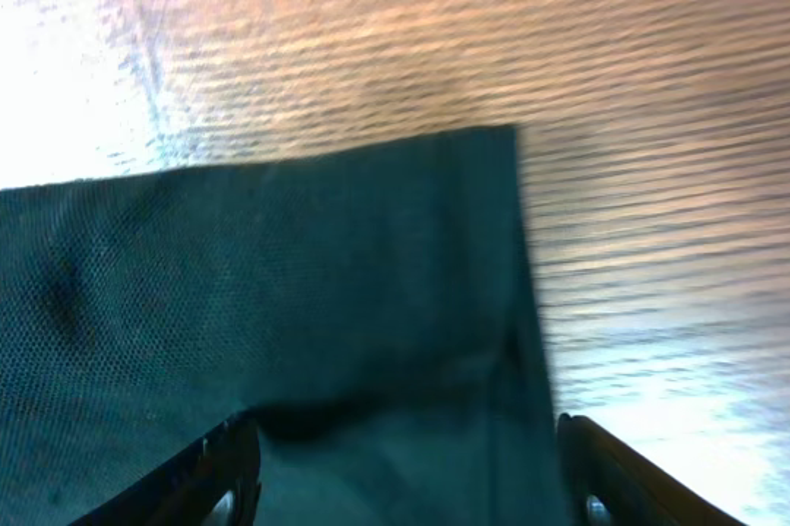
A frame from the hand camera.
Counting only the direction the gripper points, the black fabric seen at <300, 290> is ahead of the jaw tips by 0.03 m.
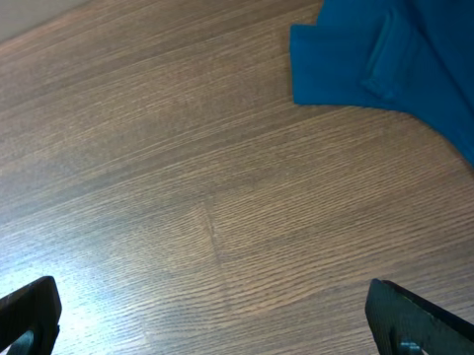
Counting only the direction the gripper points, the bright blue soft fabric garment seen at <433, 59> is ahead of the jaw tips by 0.22 m.
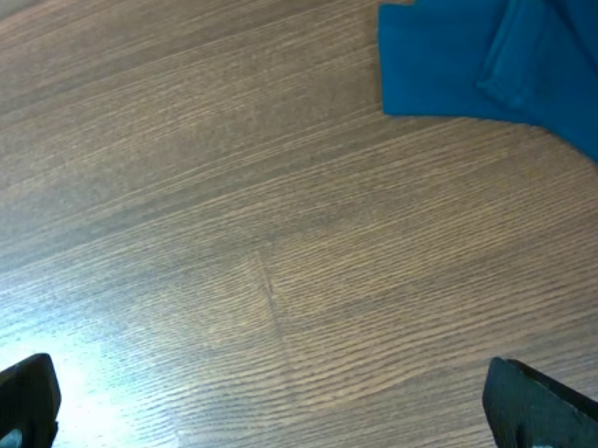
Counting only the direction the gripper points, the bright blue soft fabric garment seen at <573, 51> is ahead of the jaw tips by 0.22 m.
